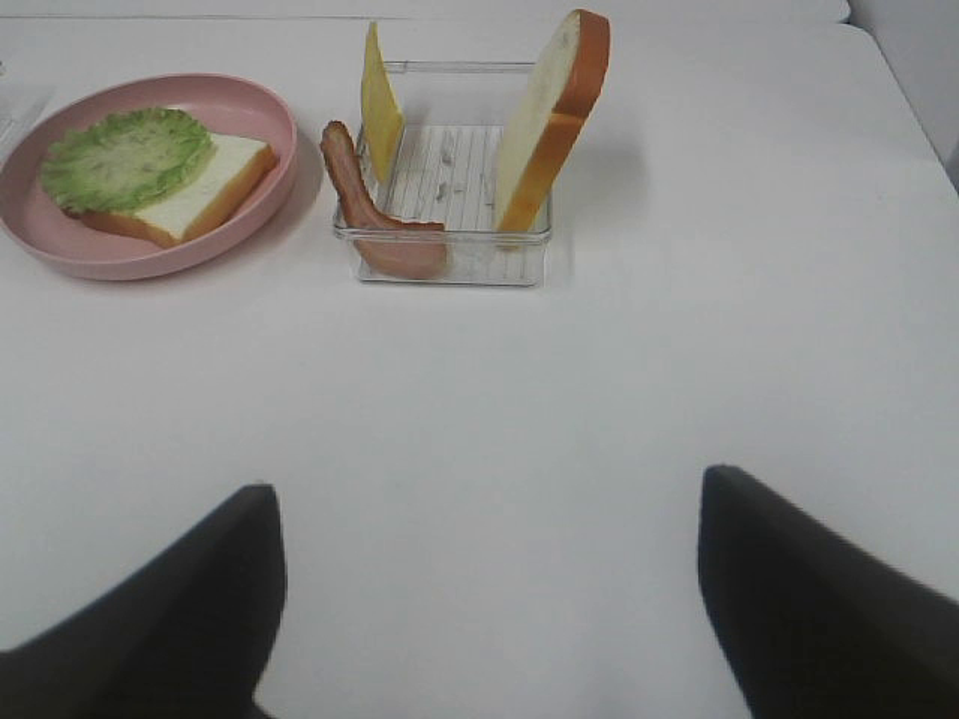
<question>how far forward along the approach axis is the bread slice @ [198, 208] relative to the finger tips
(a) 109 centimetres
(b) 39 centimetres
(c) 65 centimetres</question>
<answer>(b) 39 centimetres</answer>
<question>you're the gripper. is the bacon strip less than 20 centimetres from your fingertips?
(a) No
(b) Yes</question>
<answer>(a) No</answer>
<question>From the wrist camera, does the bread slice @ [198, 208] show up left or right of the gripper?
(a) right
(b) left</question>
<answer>(b) left</answer>
